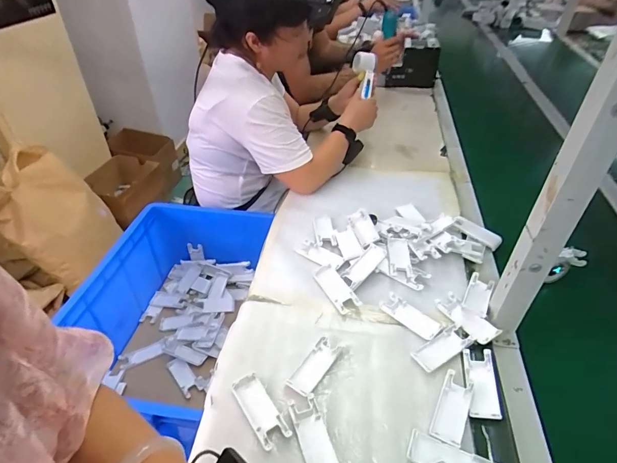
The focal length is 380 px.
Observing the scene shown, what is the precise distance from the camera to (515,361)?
0.598 metres

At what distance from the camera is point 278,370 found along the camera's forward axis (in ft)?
1.827

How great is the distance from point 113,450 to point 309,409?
0.915ft

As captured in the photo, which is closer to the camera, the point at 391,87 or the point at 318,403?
the point at 318,403

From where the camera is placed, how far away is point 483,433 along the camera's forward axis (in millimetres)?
508

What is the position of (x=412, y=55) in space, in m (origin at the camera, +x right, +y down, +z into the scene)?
(0.373, -0.633, 1.408)

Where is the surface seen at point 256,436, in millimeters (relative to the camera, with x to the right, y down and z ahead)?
(-68, 268, 494)

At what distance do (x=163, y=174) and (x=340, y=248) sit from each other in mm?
1640

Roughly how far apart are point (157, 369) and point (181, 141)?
4.574 ft

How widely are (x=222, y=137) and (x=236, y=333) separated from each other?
0.494 m

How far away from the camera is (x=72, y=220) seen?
1299 mm

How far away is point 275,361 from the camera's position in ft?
1.862

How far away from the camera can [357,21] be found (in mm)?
1872

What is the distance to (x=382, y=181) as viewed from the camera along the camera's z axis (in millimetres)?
1012

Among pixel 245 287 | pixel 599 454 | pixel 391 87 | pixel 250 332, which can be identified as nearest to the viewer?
pixel 250 332

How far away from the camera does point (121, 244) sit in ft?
2.780

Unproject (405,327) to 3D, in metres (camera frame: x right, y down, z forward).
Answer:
(0.160, 0.158, 0.635)

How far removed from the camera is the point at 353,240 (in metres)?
0.769

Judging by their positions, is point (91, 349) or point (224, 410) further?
point (224, 410)

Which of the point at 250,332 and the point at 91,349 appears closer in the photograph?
the point at 91,349

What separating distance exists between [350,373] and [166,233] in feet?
2.153

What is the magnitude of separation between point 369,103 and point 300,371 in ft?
2.345

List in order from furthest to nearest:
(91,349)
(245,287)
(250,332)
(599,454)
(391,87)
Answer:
1. (391,87)
2. (245,287)
3. (599,454)
4. (250,332)
5. (91,349)
